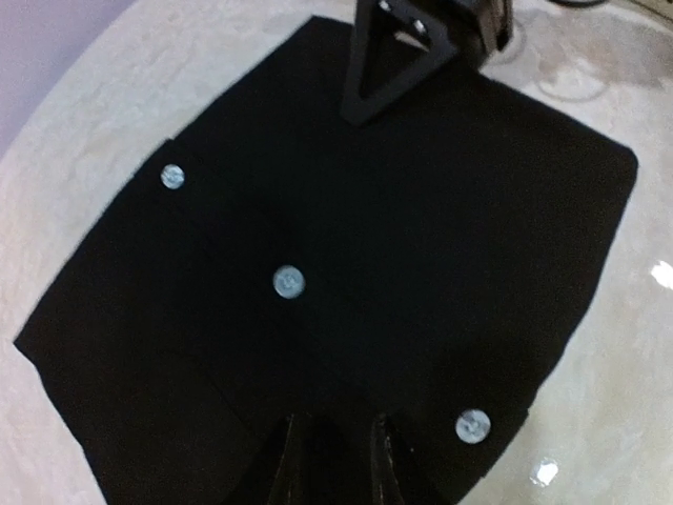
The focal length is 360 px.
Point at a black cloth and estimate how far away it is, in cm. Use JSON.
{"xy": [447, 226], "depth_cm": 16.6}
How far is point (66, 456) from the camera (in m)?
0.165
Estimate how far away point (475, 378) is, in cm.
13.8
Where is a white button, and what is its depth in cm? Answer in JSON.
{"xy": [288, 279], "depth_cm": 17.2}
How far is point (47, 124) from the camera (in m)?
0.301
